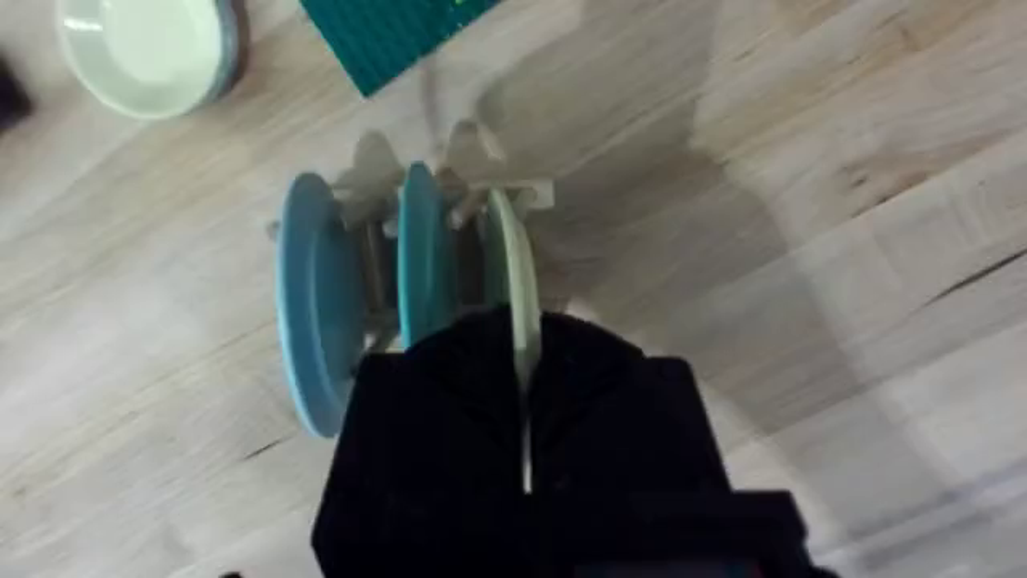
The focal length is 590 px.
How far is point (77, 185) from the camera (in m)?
0.321
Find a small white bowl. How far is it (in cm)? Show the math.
Position in the image: (153, 47)
Endpoints: (66, 60), (243, 60)
Apparent size = 243 - 66 = 177 px
Physical size ≈ 8.1 cm
Distance from the camera = focal length * physical size / apparent size = 590 * 8.1 / 177 = 27.0 cm
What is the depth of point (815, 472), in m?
0.332
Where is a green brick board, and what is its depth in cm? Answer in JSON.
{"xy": [408, 32], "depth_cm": 28.0}
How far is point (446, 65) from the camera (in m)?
0.286
